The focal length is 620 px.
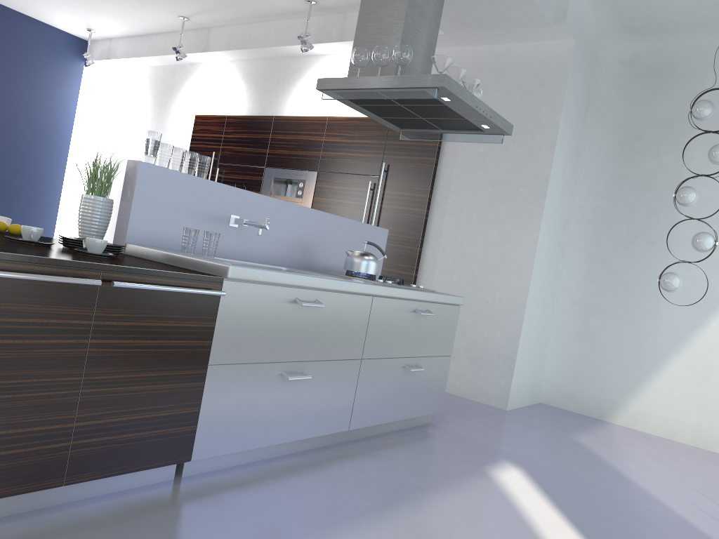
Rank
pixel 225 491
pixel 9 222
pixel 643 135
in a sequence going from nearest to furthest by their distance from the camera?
pixel 225 491
pixel 643 135
pixel 9 222

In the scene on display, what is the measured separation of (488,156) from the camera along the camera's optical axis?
18.4 feet

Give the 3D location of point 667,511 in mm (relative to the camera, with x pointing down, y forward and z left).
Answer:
(1293, 3329, -1646)

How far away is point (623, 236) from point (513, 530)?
12.5 feet

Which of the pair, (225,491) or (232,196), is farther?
(232,196)

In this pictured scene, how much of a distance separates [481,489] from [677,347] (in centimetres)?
313

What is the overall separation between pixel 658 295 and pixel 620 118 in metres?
1.69

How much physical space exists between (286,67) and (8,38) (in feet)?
13.2

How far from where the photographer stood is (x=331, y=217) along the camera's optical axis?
415cm

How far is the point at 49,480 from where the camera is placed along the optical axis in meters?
2.05

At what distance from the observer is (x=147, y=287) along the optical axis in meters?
2.19

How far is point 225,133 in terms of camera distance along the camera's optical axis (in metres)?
7.58

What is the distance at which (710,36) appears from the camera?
17.7 ft

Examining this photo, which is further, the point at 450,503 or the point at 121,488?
the point at 450,503

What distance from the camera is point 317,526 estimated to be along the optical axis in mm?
2363

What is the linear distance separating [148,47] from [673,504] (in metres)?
7.86

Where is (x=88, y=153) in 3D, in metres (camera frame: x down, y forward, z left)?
(-1.75, 9.40, 4.10)

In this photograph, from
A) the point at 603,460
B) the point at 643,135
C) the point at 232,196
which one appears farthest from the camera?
the point at 643,135

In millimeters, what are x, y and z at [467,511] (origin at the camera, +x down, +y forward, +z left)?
(1087, 2790, -486)

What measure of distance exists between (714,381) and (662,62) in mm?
2869

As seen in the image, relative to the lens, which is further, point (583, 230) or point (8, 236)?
point (583, 230)

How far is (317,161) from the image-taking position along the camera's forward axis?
22.0ft

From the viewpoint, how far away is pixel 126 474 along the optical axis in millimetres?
2366
